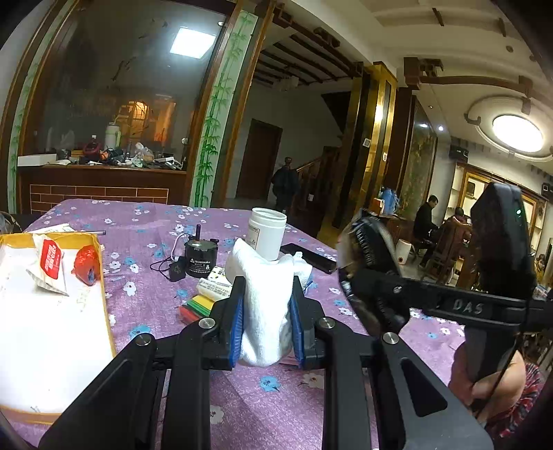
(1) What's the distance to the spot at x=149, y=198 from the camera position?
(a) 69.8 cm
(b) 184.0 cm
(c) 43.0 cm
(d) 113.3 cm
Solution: (d)
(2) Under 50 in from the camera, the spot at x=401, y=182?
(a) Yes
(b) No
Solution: (b)
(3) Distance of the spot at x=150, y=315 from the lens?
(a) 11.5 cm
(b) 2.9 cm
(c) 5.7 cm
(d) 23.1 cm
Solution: (d)
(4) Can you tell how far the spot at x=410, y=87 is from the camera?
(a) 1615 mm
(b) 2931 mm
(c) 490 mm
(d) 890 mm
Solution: (a)
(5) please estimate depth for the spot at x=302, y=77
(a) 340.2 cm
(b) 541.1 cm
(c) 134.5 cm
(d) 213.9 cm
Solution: (a)
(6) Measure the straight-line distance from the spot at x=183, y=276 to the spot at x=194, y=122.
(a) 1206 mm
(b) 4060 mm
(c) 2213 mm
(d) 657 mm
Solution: (a)
